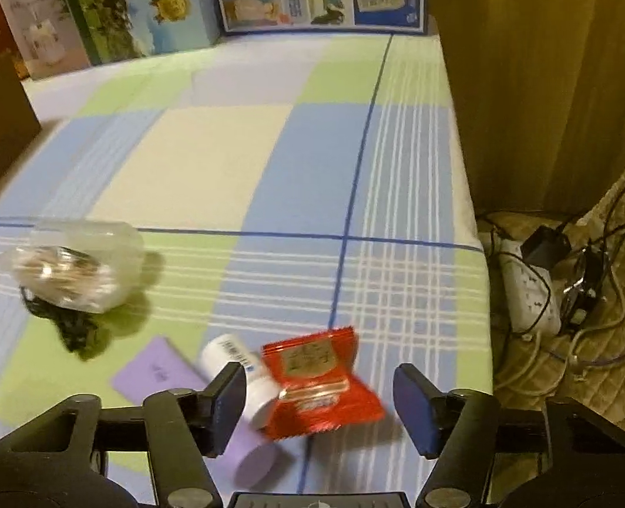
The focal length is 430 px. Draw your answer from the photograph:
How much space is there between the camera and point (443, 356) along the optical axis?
230 mm

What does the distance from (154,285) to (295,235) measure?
10.2 cm

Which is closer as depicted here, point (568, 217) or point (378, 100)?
point (378, 100)

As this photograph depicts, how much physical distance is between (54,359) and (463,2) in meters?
0.648

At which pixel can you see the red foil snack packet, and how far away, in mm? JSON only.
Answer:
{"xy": [320, 381], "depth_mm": 194}

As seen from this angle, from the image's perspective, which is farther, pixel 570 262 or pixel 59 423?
pixel 570 262

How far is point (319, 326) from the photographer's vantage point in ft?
0.826

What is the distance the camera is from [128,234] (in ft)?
0.929

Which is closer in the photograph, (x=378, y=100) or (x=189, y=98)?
(x=378, y=100)

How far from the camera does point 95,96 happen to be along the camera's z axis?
49.2 cm

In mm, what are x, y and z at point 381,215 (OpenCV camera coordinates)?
(48, -27, 303)

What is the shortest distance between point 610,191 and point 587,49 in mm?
259

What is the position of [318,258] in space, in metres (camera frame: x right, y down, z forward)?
(0.004, 0.003, 0.284)

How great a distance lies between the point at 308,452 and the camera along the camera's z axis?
0.202 m

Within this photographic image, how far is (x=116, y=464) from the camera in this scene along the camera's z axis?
20.1cm

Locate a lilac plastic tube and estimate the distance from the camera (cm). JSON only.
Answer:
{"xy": [161, 375], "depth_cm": 22.2}

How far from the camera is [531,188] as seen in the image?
77.7 centimetres

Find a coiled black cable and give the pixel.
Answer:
[76,325]

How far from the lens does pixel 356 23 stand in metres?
0.503

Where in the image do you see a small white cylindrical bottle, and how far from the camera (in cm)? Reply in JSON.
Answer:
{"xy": [259, 390], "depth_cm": 20.1}

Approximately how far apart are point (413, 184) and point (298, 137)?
4.43 inches
